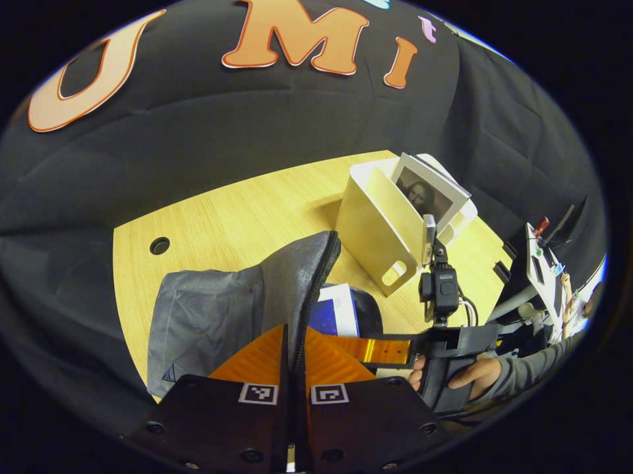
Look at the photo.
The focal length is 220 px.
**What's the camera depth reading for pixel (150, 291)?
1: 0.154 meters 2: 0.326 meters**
2

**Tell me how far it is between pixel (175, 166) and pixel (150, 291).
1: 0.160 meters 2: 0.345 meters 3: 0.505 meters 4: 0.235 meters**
2

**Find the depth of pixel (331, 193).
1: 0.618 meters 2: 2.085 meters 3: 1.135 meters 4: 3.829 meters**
1

